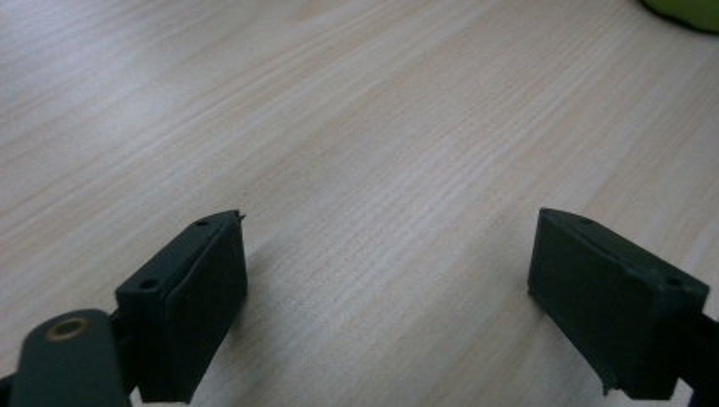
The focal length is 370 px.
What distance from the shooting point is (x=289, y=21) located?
159 millimetres

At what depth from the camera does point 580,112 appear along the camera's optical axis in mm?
136

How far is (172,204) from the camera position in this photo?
115 millimetres

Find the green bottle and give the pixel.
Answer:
[689, 11]

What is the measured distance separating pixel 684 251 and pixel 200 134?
0.158 m

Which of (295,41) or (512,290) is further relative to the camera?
(295,41)

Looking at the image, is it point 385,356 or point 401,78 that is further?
point 401,78

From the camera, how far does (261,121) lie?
132mm

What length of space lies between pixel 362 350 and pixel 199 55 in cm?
12.9

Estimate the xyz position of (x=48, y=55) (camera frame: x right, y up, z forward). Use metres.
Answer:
(-0.125, 0.060, 0.147)

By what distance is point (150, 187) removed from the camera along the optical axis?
118 mm

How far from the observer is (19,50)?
14.8cm

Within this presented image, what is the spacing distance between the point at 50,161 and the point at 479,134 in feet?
0.480

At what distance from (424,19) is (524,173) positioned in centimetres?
8.5

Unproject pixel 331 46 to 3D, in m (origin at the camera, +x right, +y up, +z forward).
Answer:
(-0.012, 0.065, 0.151)

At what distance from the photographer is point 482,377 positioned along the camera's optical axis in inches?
3.64

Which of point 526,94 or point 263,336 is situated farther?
point 526,94

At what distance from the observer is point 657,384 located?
0.061m
